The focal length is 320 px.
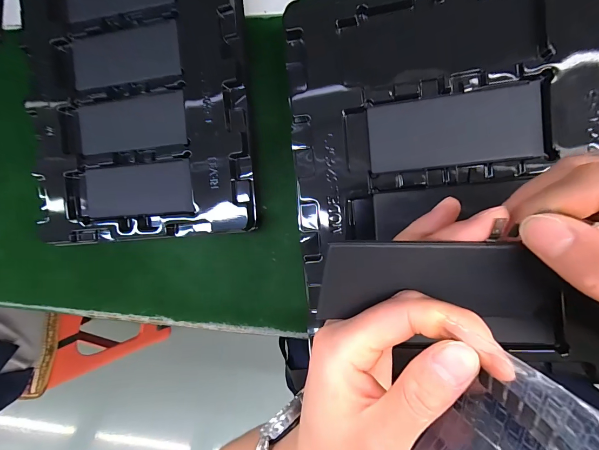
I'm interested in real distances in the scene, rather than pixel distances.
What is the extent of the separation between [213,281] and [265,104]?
6.96 inches

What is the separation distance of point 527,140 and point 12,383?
0.89 m

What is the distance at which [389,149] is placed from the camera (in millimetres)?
226

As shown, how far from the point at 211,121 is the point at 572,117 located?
26.1 cm

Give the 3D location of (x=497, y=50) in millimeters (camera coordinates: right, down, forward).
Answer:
(133, -117, 211)

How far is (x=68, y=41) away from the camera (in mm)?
298

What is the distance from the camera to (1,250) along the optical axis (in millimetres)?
377

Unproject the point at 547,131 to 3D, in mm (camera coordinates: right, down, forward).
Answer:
(159, -60, 202)

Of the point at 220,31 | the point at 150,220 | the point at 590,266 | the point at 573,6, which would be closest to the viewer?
the point at 590,266

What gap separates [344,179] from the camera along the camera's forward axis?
228mm

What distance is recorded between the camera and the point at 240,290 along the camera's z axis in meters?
0.31

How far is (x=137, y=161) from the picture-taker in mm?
298

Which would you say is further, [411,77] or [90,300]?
[90,300]

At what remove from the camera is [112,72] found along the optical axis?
29.6cm

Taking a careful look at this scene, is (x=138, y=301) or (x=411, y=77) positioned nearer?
(x=411, y=77)

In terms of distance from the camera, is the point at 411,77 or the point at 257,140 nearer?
the point at 411,77

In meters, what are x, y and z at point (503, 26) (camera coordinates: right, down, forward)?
(0.136, -0.132, 0.210)

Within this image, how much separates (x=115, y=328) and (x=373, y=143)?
1.15 metres

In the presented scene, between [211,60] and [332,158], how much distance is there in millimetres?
147

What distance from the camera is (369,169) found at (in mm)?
228

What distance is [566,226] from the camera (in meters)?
0.11

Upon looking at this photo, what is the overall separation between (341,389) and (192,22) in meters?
0.31

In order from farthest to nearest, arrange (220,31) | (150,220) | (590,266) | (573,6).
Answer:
(150,220) > (220,31) > (573,6) > (590,266)
